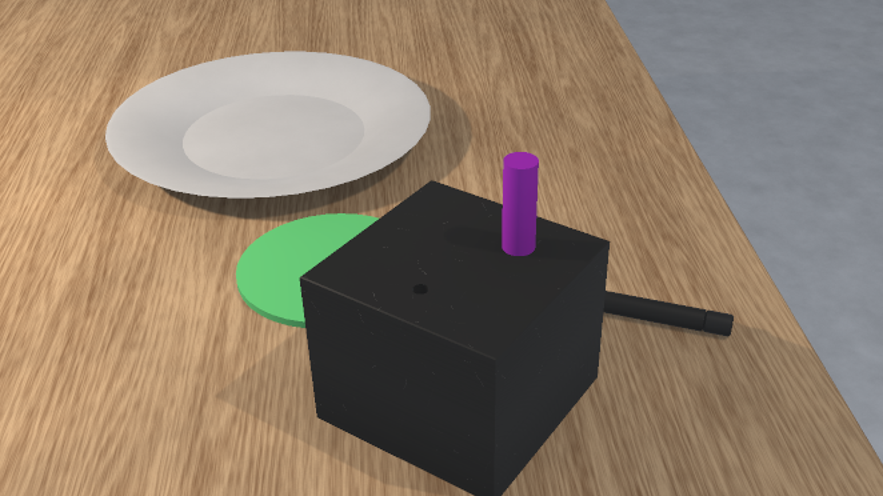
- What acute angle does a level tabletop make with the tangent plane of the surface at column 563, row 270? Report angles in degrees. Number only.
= 0
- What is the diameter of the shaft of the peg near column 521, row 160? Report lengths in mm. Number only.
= 14
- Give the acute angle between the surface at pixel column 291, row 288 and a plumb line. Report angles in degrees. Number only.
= 90
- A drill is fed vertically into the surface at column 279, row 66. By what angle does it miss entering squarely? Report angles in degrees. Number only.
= 17
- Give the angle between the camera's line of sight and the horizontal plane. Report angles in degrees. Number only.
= 35
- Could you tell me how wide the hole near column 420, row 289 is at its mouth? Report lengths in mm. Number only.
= 7
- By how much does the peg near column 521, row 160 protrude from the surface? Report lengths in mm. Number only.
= 40
